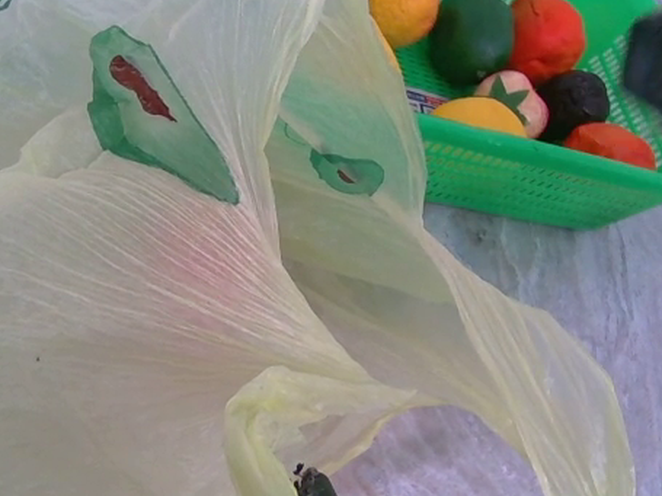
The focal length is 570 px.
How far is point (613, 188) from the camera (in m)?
0.37
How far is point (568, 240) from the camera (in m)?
0.45
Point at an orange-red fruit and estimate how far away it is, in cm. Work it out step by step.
Location: (547, 22)
Edges: (514, 37), (586, 39)
Apparent span = √((586 - 514)² + (39 - 37)²) = 72 px
Actual span ≈ 5.3 cm
Distance from the camera = focal length × actual span / apparent span = 570 × 5.3 / 72 = 42.0 cm
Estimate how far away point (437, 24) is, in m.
0.43
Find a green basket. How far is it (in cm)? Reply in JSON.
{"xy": [480, 169], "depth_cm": 34.7}
